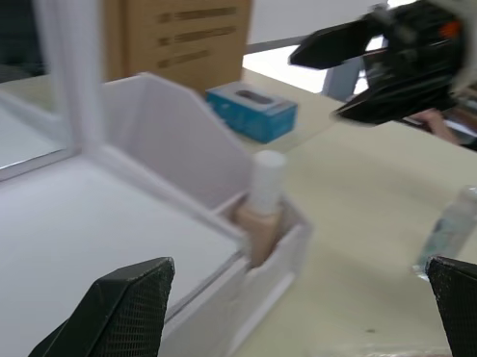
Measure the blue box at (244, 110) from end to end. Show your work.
Physical size ≈ 14.3 cm
Endpoints: (206, 96), (293, 128)
Size in pixels = √((293 − 206)² + (128 − 96)²) = 93 px
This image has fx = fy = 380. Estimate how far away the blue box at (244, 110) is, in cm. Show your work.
Depth = focal length × physical size ÷ size in pixels = 380 × 14.3 ÷ 93 = 58.4 cm
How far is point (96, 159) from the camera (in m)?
0.230
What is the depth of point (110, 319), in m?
0.065
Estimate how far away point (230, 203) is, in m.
0.287
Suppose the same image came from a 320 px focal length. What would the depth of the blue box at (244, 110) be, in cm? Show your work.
Depth = focal length × physical size ÷ size in pixels = 320 × 14.3 ÷ 93 = 49.2 cm
